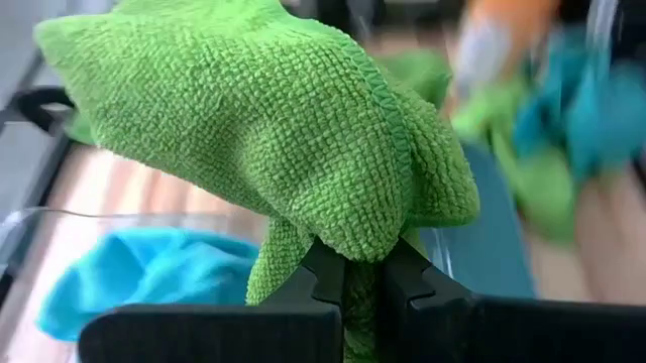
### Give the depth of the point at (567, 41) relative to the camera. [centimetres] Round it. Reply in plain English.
The camera is 33 centimeters from the point at (567, 41).

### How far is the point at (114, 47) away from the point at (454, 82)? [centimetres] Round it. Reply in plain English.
I get 41 centimeters.

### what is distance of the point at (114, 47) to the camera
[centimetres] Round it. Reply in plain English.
The camera is 10 centimeters from the point at (114, 47).

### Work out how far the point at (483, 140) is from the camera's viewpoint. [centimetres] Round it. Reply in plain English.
The point at (483, 140) sits about 37 centimeters away.

